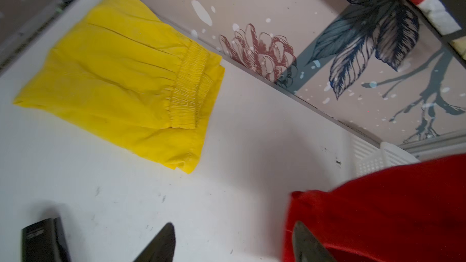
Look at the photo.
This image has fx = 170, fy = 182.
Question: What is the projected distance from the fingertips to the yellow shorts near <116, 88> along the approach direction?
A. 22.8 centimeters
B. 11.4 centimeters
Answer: A.

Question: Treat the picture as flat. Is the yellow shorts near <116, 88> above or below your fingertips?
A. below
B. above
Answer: B.

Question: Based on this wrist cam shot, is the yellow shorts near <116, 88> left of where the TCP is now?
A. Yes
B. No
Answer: A.

